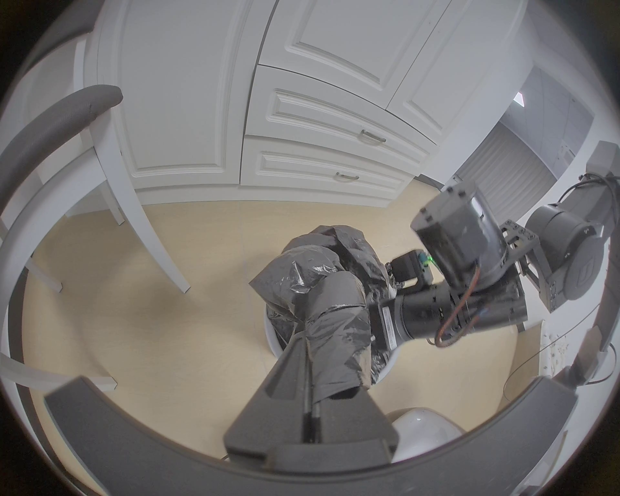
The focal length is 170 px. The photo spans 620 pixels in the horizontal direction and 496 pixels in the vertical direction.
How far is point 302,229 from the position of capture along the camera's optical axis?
62.3cm

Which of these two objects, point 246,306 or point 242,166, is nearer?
point 246,306

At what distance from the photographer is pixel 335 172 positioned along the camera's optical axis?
0.60 metres

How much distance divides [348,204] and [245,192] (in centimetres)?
49.0

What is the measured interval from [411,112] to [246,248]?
72.4cm

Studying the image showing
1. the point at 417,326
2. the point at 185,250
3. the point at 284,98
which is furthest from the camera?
the point at 185,250

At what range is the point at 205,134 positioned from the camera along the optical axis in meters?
0.34

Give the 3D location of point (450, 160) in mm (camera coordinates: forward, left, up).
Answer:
(1410, -1590, 1001)

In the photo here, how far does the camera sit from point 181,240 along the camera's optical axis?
43.8 centimetres

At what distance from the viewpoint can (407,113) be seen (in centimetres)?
42.1

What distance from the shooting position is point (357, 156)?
0.55 m

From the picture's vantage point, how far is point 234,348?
34.4cm

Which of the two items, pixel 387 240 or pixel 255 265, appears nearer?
pixel 255 265

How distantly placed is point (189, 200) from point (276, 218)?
0.33 m

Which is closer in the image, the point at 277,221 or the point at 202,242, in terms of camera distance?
the point at 202,242

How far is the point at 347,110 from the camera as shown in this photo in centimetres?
38.6

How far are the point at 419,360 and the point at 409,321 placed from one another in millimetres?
568

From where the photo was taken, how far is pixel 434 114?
43.2cm

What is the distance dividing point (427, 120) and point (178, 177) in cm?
89.3

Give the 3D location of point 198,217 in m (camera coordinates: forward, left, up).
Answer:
(0.499, 0.377, 0.105)

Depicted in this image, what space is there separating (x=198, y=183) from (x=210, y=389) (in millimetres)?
577

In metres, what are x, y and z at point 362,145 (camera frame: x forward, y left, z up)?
(0.502, -0.178, 0.353)

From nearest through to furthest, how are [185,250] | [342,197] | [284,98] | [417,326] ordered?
[417,326], [284,98], [185,250], [342,197]
